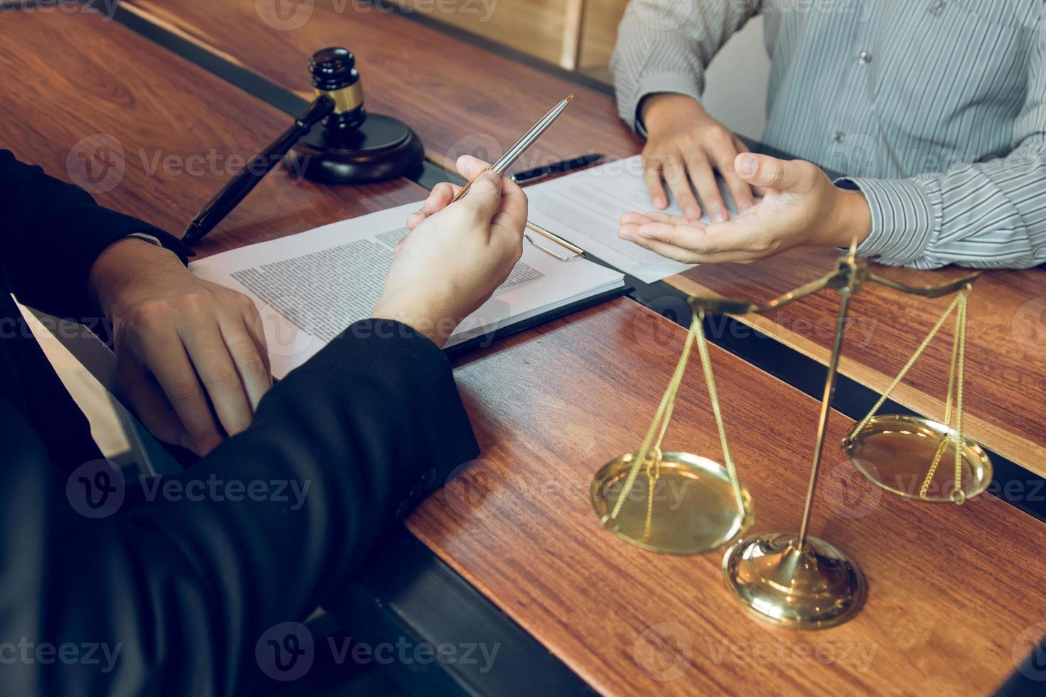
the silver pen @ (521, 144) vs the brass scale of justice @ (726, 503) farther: silver pen
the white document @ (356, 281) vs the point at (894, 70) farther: point at (894, 70)
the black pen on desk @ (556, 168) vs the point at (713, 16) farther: point at (713, 16)
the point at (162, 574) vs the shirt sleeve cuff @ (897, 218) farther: shirt sleeve cuff @ (897, 218)
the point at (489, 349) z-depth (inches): 33.2
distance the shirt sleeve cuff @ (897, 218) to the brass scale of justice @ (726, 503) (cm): 38.9
